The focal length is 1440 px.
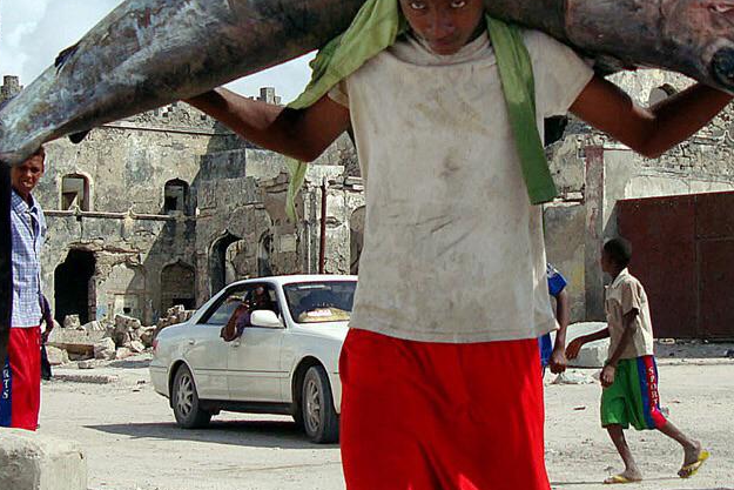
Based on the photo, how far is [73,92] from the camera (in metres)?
3.13

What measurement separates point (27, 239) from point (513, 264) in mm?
4189

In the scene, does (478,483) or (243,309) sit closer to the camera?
(478,483)

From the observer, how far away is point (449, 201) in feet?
9.96

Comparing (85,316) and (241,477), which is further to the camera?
(85,316)

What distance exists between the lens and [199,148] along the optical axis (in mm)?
60889

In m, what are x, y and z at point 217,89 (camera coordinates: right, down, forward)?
(-0.33, -0.35, 3.27)

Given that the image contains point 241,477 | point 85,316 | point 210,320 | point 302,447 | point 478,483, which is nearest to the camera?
point 478,483

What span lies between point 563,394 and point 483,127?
1541 cm

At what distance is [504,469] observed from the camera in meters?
2.97

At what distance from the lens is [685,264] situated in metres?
29.6

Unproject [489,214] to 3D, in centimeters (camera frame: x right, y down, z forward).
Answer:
(26, -6, 304)

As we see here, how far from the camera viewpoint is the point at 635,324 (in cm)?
948

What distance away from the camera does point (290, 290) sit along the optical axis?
555 inches

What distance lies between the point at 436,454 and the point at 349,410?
0.67ft

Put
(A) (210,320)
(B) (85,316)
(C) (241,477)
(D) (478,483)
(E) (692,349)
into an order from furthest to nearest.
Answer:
(B) (85,316), (E) (692,349), (A) (210,320), (C) (241,477), (D) (478,483)

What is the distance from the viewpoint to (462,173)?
303 centimetres

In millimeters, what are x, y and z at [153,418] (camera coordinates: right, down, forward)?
(-2433, 1985, 16542)

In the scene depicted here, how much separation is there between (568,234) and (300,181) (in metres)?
28.3

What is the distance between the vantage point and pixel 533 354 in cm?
307

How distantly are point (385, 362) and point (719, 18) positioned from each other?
964mm

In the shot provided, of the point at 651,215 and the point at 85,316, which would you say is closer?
the point at 651,215

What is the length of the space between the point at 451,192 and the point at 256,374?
11046 mm
